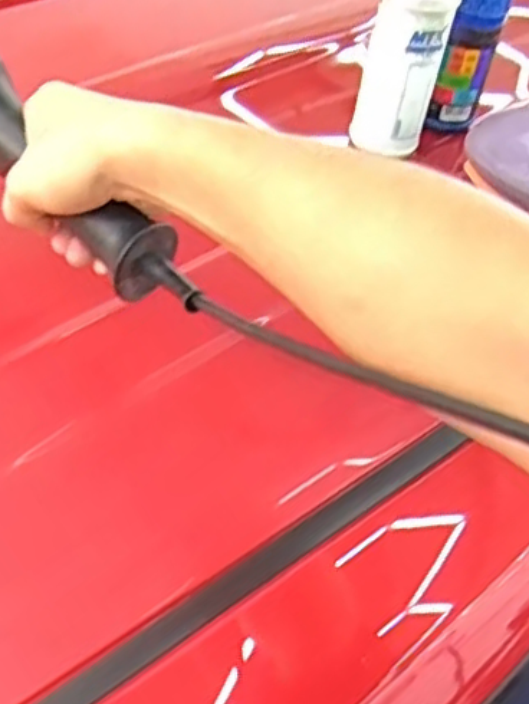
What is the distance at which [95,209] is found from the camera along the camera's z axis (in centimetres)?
45.2

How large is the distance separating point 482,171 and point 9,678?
569mm

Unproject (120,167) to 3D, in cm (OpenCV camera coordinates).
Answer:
(-7.2, -9.2, 43.0)

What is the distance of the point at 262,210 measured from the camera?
375mm

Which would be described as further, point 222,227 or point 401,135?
point 401,135

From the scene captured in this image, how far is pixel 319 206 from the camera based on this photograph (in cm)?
35.4

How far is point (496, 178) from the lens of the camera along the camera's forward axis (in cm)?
65.0

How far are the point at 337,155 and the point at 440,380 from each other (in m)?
0.107

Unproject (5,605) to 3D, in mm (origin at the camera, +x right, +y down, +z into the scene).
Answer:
(-222, 217, 721)

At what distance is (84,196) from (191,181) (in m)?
0.073

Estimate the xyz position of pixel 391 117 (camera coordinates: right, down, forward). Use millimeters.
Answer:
(105, -194, 711)

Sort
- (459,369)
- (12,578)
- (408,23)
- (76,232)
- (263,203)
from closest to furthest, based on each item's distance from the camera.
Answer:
1. (459,369)
2. (263,203)
3. (76,232)
4. (408,23)
5. (12,578)

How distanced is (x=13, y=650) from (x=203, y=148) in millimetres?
514

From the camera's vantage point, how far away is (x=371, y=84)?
71.4 centimetres

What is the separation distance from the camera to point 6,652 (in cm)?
71.9

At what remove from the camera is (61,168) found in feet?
1.457

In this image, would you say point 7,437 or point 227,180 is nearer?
point 227,180

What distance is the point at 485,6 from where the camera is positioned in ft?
2.276

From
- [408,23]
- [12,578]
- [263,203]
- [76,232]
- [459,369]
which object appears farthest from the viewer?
[12,578]

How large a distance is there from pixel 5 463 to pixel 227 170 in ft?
1.387

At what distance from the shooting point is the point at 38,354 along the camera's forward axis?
2.311 ft

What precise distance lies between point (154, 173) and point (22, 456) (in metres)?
0.380

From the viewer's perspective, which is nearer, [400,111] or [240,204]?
[240,204]
